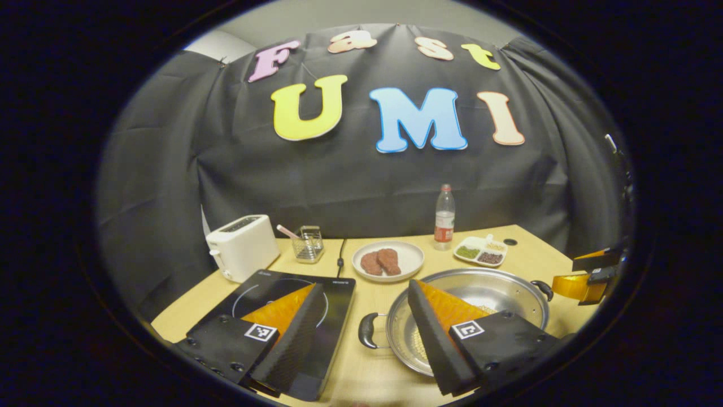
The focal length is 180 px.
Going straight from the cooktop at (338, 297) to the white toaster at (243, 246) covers 13 inches.
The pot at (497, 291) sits 10 inches from the camera.
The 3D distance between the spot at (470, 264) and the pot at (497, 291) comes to 8 inches.
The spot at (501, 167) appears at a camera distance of 23 inches.
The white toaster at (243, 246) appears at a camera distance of 17 inches.
